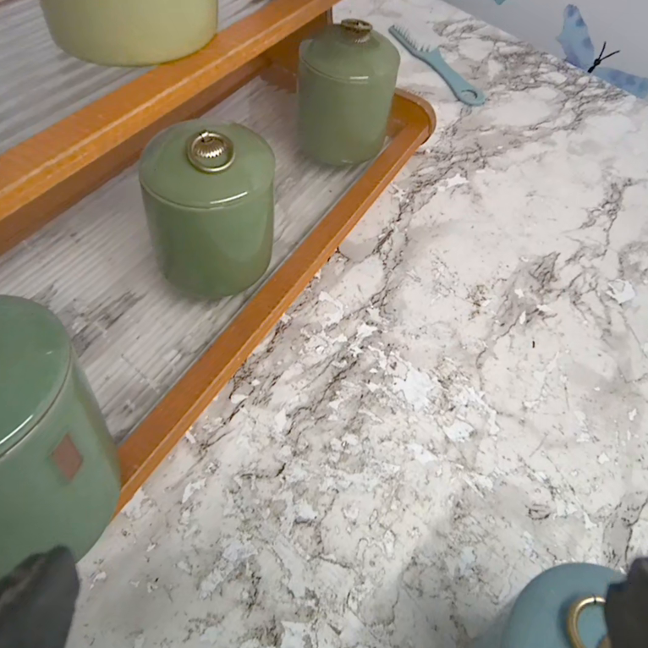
est. length of the sage canister at (207, 162)	9.7 cm.
width of the sage canister at (207, 162) in scene	6.9 cm.
